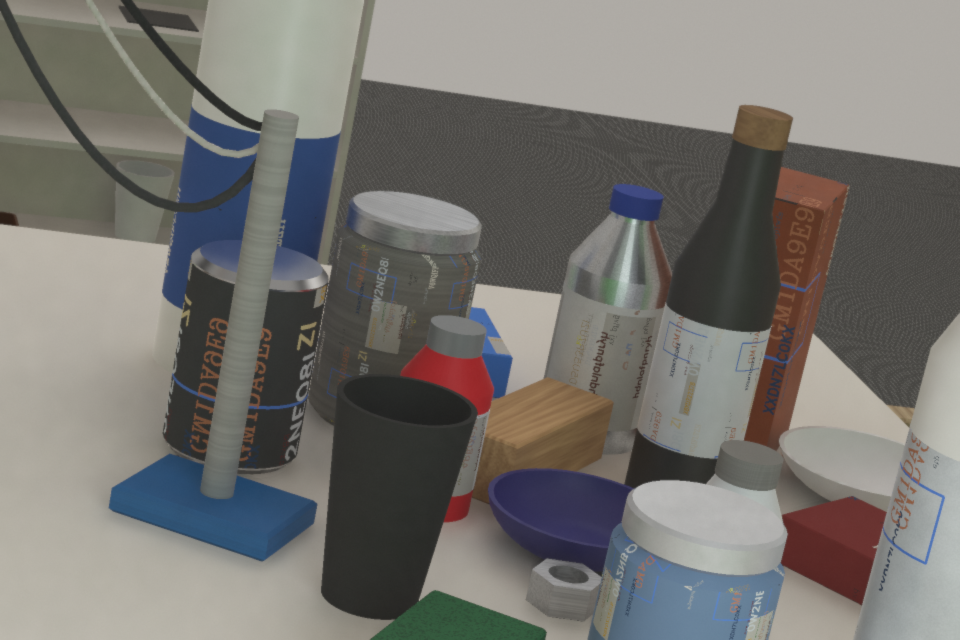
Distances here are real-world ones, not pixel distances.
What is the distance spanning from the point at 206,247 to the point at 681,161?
4436 mm

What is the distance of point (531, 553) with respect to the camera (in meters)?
1.19

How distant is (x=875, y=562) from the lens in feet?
3.41

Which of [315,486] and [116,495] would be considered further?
[315,486]

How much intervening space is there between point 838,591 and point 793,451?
0.580ft

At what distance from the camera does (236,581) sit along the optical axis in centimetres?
108.7

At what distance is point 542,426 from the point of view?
1.26 m

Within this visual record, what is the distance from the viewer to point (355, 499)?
1057 millimetres

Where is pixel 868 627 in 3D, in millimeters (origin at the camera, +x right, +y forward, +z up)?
(176, 1034, -140)

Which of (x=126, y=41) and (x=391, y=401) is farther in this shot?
(x=126, y=41)

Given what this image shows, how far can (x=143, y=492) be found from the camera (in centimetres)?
112.9

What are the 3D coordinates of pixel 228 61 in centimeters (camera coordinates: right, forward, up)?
(-14.2, 128.6, 14.6)

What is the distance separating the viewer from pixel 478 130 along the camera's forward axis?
5480 millimetres

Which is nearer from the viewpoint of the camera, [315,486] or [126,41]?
[315,486]

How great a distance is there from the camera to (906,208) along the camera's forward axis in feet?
18.30

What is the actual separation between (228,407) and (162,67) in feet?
6.37

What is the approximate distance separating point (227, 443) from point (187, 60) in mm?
1943
